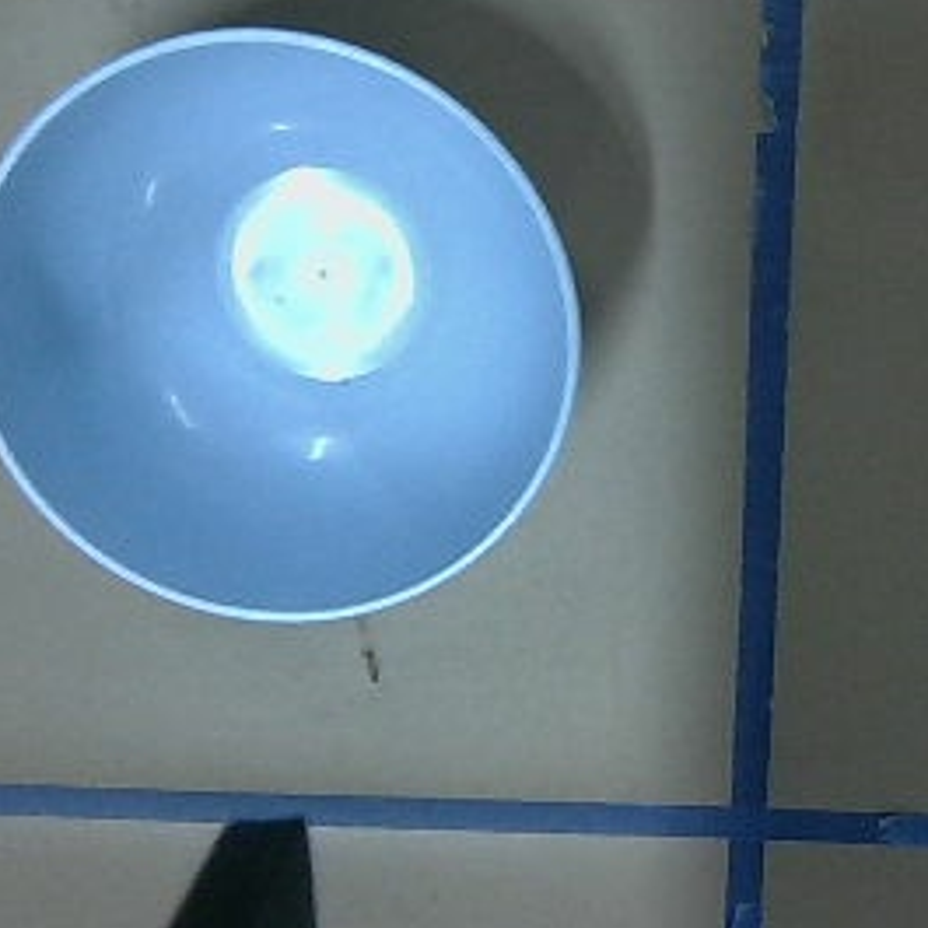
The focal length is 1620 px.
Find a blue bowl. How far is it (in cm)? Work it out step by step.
Pixel: (267, 292)
Edges: (271, 33), (271, 618)
Apparent size = 618 - 33 = 585 px
Real size ≈ 13.4 cm
Distance = focal length * real size / apparent size = 1620 * 13.4 / 585 = 37.1 cm
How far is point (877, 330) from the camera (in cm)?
41.0
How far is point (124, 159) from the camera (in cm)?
37.4
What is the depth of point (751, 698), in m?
0.437
